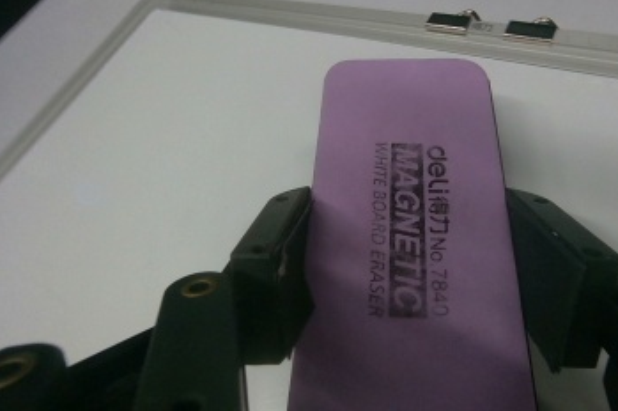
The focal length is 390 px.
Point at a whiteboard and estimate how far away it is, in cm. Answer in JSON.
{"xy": [137, 188], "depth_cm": 18.0}
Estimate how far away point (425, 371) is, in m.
0.072
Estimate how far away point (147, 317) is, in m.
0.145
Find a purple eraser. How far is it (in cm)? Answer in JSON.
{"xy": [413, 342], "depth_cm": 7.4}
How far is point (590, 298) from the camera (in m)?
0.063
